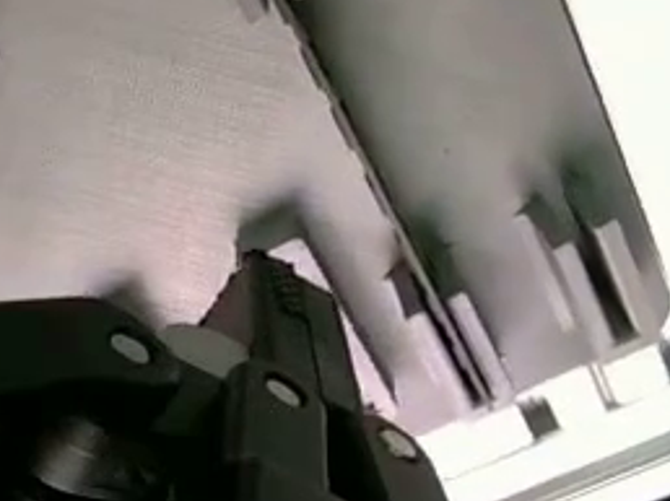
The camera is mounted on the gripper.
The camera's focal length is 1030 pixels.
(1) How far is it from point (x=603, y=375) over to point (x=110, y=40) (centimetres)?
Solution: They're about 15.7 centimetres apart.
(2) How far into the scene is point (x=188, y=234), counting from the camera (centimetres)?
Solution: The depth is 25.3 centimetres.
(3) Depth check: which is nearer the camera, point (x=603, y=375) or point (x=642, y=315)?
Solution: It looks like point (x=642, y=315) is nearer.
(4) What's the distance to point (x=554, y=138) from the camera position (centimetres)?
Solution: It's 25.3 centimetres away.
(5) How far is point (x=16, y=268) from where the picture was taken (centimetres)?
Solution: Estimated at 25.2 centimetres.
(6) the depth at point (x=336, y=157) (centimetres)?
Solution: Looks like 25.0 centimetres.
